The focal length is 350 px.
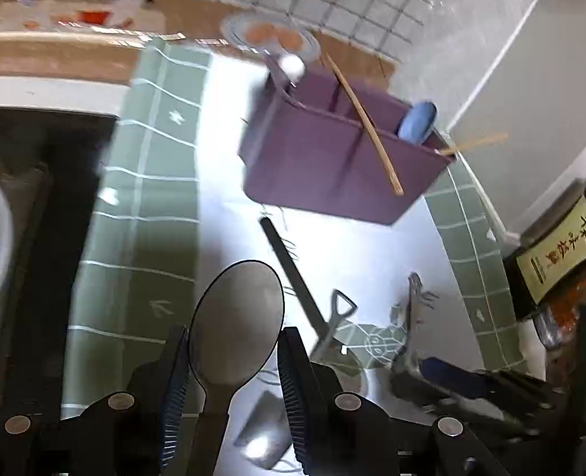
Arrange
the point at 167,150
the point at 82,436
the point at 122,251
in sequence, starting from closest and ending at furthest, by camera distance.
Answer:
the point at 82,436 → the point at 122,251 → the point at 167,150

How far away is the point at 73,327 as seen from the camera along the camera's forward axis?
0.552ft

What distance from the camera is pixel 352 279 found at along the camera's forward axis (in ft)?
1.005

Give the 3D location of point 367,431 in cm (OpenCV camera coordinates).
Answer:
(1.8, 4.3, 6.9)

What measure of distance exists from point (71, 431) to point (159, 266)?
0.566ft

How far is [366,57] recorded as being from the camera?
0.390 meters

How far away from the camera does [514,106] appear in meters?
0.391

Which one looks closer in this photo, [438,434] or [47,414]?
[438,434]

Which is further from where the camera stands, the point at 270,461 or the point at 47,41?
the point at 47,41

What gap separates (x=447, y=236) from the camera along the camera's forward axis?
41.8cm

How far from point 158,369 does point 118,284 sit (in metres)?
0.135

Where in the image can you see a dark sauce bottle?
(565, 252)

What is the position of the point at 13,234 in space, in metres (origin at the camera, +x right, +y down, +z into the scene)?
(-0.186, -0.004, 0.180)

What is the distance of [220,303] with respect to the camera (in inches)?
5.52

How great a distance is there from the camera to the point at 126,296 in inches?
7.87

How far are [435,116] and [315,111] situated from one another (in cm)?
16.7

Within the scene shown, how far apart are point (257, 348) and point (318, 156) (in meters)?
0.180

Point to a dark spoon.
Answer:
[238, 303]

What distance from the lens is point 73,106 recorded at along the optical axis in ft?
0.945

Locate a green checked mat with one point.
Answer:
(141, 257)

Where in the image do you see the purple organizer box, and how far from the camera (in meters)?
(333, 155), 0.276 meters
